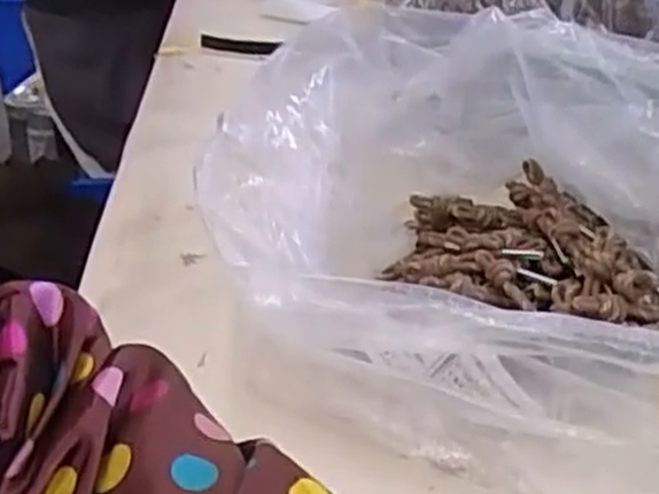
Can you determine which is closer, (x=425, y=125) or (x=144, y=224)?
(x=425, y=125)

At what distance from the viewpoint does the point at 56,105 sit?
1.948 metres

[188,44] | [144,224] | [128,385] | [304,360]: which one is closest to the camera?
[128,385]

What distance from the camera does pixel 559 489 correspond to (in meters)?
0.381

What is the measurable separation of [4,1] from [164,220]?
1911 mm

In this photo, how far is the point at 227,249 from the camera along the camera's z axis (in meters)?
0.463

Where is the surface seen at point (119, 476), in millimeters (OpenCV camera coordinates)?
(-72, 80, 301)

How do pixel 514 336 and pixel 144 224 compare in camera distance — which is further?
pixel 144 224

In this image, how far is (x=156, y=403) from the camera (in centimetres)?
32.8

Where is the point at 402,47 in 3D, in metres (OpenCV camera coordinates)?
(0.049, -0.132, 0.564)

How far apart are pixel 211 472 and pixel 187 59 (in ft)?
2.575

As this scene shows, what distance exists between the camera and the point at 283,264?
17.94 inches

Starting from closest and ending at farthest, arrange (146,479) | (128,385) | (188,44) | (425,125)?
(146,479) < (128,385) < (425,125) < (188,44)

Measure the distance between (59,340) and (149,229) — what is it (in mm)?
305

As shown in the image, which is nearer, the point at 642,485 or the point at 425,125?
the point at 642,485

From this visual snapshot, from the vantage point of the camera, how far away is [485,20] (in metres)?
0.501

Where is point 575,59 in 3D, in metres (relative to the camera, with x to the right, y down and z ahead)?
(0.154, -0.117, 0.520)

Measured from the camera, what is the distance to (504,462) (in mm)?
389

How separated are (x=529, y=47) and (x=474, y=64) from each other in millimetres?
43

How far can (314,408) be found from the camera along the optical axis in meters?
0.447

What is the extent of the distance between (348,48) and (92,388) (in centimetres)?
34.7

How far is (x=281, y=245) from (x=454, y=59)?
179 millimetres

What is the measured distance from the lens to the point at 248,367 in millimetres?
471
